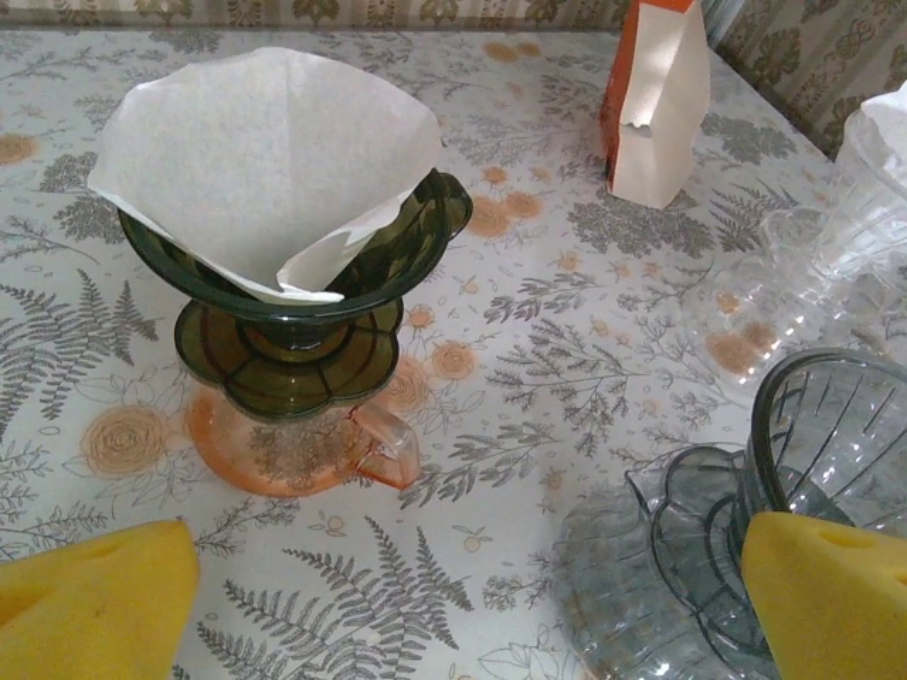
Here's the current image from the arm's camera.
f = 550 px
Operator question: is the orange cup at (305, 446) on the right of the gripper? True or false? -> False
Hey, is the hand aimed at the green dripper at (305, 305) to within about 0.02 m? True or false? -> False
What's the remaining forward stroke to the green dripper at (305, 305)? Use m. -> 0.081 m
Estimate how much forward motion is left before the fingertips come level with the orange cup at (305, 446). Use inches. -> 7.0 in
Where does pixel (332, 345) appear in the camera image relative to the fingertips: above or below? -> Above
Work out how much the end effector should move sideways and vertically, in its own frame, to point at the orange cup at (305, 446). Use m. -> Left by 0.087 m, then down by 0.113 m
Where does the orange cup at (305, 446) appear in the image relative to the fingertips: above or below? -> Above
